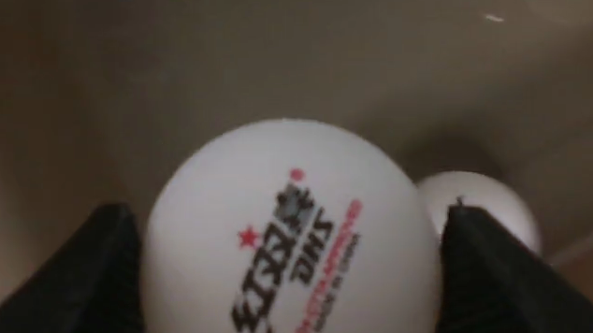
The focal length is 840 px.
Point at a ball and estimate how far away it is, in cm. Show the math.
Location: (290, 274)
Opposite edges: (143, 251), (438, 251)
Size in pixels = 438 − 143 = 295 px
Actual size ≈ 3.7 cm
Depth = focal length × actual size ÷ size in pixels = 840 × 3.7 ÷ 295 = 10.5 cm
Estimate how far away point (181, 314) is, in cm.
10.0
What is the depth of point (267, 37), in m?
0.240
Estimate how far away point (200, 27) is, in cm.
23.6
